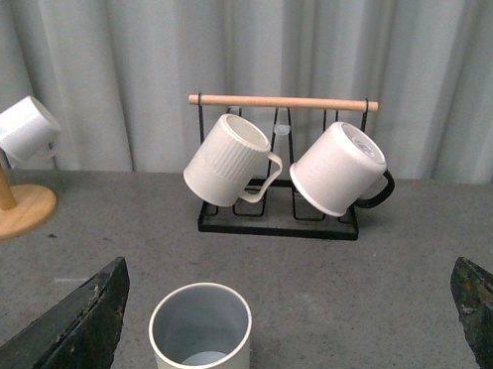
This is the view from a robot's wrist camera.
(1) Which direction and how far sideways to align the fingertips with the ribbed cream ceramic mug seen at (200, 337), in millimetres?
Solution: It comes to 56 mm left.
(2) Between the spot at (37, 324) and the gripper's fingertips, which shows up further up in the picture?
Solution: The gripper's fingertips are further up in the picture.
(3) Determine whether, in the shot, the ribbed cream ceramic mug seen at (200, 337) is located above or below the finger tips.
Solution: The ribbed cream ceramic mug seen at (200, 337) appears below the finger tips in the shot.
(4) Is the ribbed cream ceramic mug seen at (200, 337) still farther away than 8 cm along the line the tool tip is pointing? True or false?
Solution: true
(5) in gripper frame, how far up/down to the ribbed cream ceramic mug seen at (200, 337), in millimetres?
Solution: It's 255 mm down.
